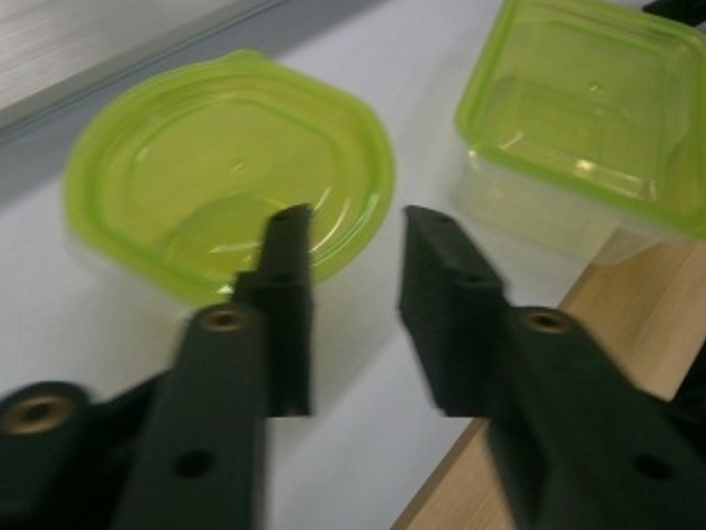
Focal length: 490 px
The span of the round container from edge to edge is 0.104 m.
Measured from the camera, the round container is 0.191 m away.
